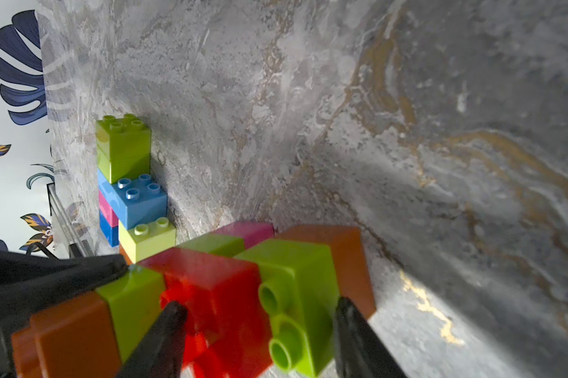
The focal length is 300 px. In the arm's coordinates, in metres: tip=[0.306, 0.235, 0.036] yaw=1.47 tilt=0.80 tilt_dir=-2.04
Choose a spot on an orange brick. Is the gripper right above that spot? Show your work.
Orange brick: pixel (342, 238)
Going straight down, the gripper lands at: (264, 317)
Error right in the picture ≈ 0.013 m
Error up in the picture ≈ 0.021 m
Picture right, in the arm's axes = (cos(yaw), sin(yaw)) = (cos(1.47), sin(1.47)) = (0.101, 0.995)
Picture up, in the arm's axes = (-sin(yaw), cos(yaw)) = (-0.995, 0.101)
Move = error right × picture right + error up × picture up = 0.013 × (0.101, 0.995) + 0.021 × (-0.995, 0.101) = (-0.020, 0.015) m
New position = tip + move = (0.306, 0.235) + (-0.020, 0.015) = (0.286, 0.250) m
Distance to move = √((-0.020)² + 0.015²) = 0.025 m
Lined up (within 0.02 m)? 0.025 ≥ 0.02, so no
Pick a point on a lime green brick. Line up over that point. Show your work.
Lime green brick: pixel (297, 268)
Going straight down, the gripper lands at: (264, 317)
Error right in the picture ≈ 0.013 m
Error up in the picture ≈ 0.021 m
Picture right, in the arm's axes = (cos(yaw), sin(yaw)) = (cos(1.47), sin(1.47)) = (0.101, 0.995)
Picture up, in the arm's axes = (-sin(yaw), cos(yaw)) = (-0.995, 0.101)
Move = error right × picture right + error up × picture up = 0.013 × (0.101, 0.995) + 0.021 × (-0.995, 0.101) = (-0.020, 0.015) m
New position = tip + move = (0.306, 0.235) + (-0.020, 0.015) = (0.286, 0.250) m
Distance to move = √((-0.020)² + 0.015²) = 0.025 m
Lined up already (within 0.02 m)? 0.025 ≥ 0.02, so no
